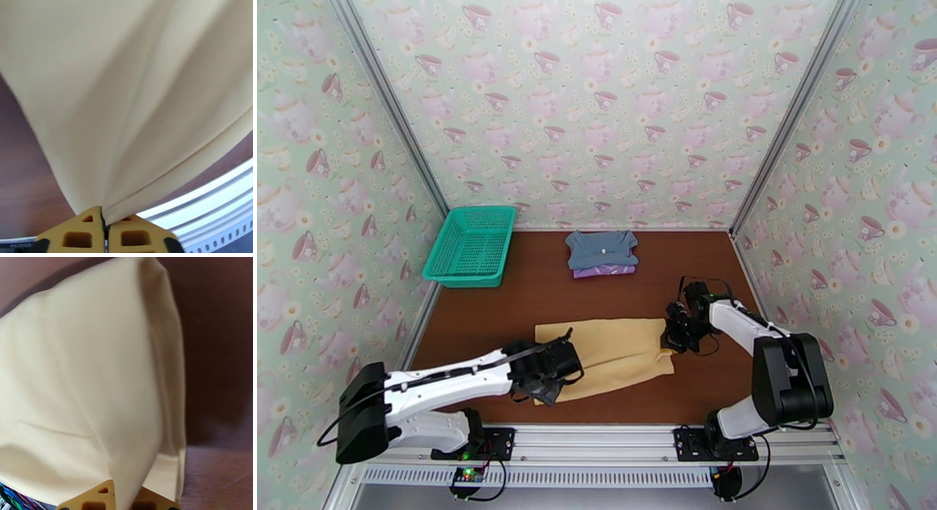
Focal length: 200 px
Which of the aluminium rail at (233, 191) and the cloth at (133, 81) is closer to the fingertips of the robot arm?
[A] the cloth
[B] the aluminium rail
A
